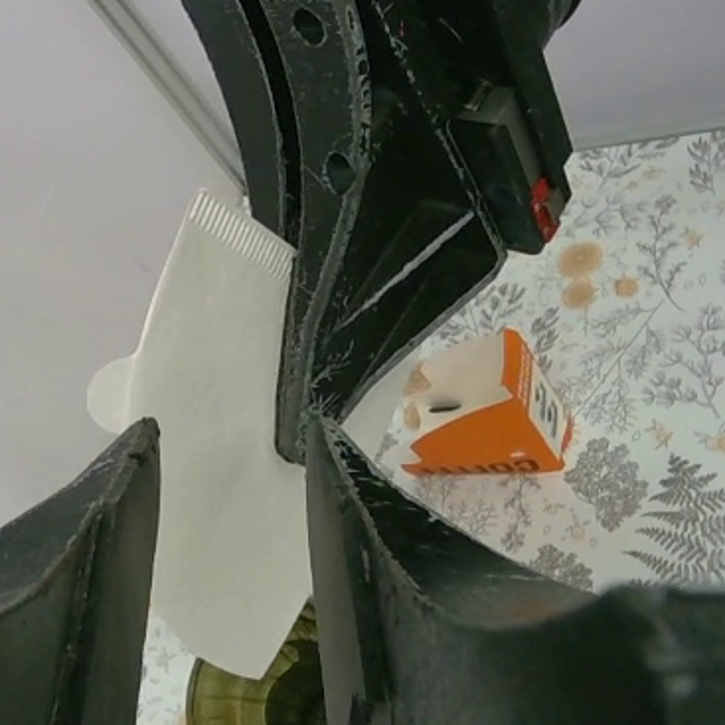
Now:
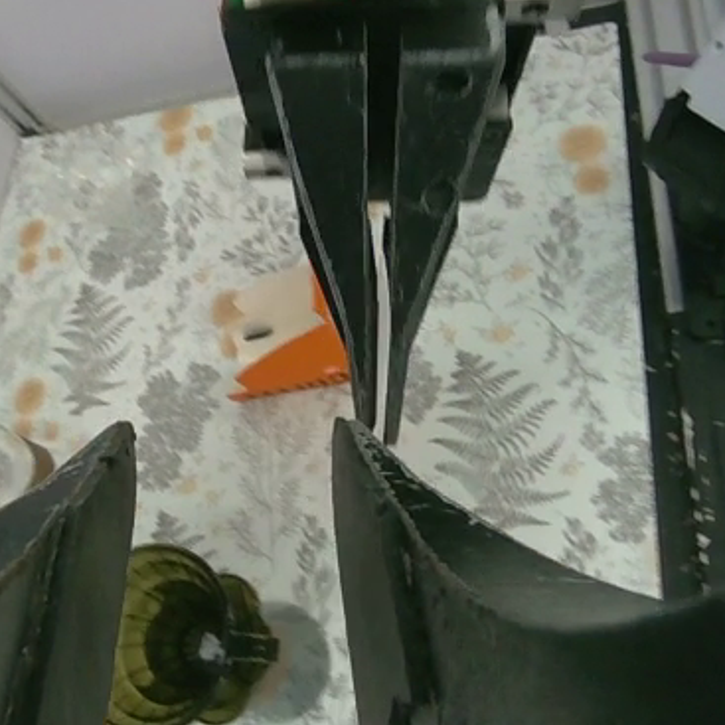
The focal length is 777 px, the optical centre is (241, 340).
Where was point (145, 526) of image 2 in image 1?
[298, 588]
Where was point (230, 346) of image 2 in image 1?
[413, 417]
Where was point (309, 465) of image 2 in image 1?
hidden
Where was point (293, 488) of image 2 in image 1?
hidden
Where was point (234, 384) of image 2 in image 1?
[409, 453]
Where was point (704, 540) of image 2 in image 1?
out of view
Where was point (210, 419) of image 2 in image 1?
hidden
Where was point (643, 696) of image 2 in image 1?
on the gripper
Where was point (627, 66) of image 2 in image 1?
out of view
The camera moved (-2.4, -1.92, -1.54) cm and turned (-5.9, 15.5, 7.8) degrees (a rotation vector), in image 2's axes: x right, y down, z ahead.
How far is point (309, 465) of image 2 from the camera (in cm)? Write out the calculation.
Same point in image 1: hidden, so can't triangulate
Estimated depth ≈ 66.6 cm
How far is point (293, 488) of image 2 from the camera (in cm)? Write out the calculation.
Same point in image 1: hidden, so can't triangulate
Estimated depth ≈ 66.3 cm
